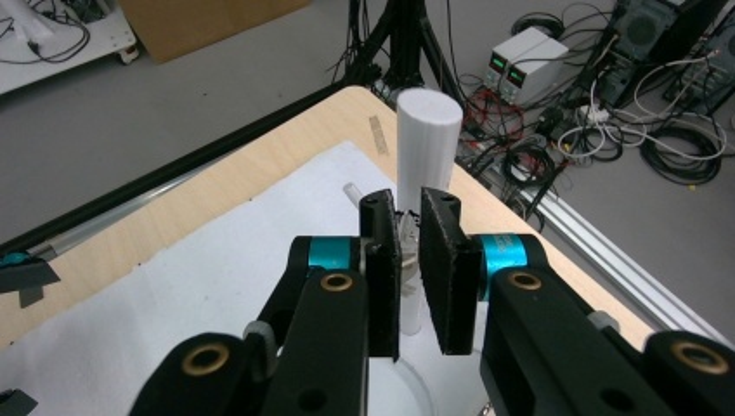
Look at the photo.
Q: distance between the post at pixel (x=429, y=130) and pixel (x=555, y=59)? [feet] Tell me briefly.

It's about 4.6 ft.

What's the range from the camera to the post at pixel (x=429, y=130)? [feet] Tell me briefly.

Maybe 0.4 ft.

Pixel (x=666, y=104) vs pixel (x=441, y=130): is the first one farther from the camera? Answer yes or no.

Yes.

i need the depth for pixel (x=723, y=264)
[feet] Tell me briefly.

It's roughly 3.3 ft from the lens.

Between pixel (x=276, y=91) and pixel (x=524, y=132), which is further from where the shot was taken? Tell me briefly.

That would be pixel (x=276, y=91).

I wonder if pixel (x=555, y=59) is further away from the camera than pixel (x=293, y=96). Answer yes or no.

No.

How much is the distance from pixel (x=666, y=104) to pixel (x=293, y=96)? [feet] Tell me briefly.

Straight line: 4.4 ft.

